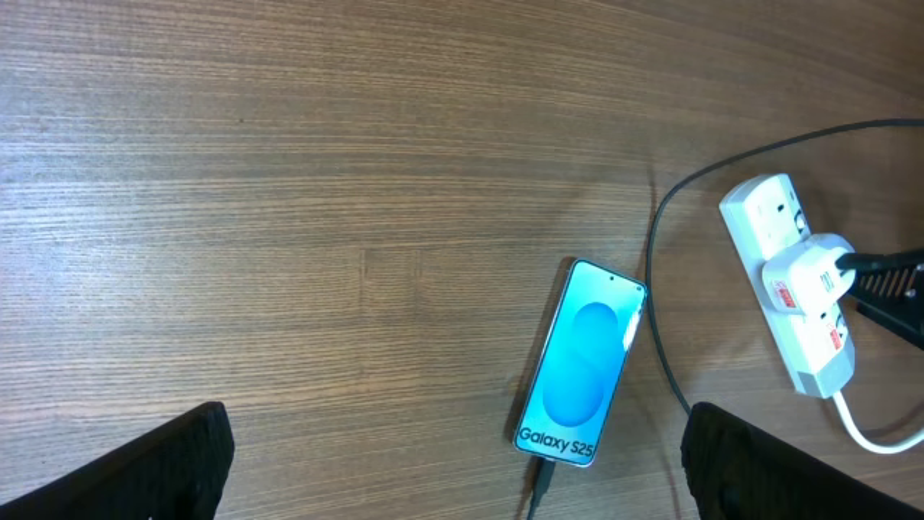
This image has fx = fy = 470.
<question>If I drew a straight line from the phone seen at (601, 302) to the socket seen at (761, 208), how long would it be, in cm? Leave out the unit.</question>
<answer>15.8</answer>
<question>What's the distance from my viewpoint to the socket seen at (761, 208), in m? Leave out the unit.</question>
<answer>0.375</answer>
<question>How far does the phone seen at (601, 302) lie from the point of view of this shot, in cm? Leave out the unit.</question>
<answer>35.1</answer>
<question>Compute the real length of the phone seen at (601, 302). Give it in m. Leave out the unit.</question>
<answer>0.145</answer>
